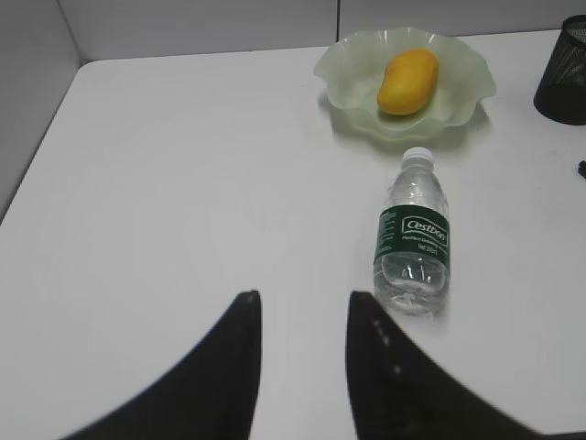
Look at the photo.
- Where along the depth axis is the surface at x=11, y=198, counting from the camera? Answer in a sentence.
- The z-distance from the camera to the surface at x=11, y=198 is 0.509 meters.
- The surface at x=529, y=31 and the surface at x=35, y=31: which one is nearer to the camera? Answer in a sentence.
- Out of the surface at x=529, y=31 and the surface at x=35, y=31, closest to the camera is the surface at x=35, y=31.
- distance from camera to the surface at x=173, y=209? Answer in a sentence.
- Relative to the camera, the surface at x=173, y=209 sits at a depth of 0.482 meters.
- Is the surface at x=94, y=312 out past 0.2 meters from the camera? Answer yes or no.
- yes
- Does the gap between the lens and the surface at x=193, y=410 exceed 0.03 meters? Answer yes or no.
- yes
- Camera-to-surface at x=443, y=61 range? Answer in a sentence.
- The surface at x=443, y=61 has a depth from the camera of 0.597 meters.
- Distance of the surface at x=94, y=312 relative to the surface at x=193, y=410? Answer in a sentence.
- The segment joining the surface at x=193, y=410 and the surface at x=94, y=312 has a length of 0.377 meters.
- I'd like to know the distance between the surface at x=173, y=209 and the surface at x=443, y=61. Answer in a sentence.
- In the real scene, the surface at x=173, y=209 and the surface at x=443, y=61 are separated by 0.396 meters, point to point.
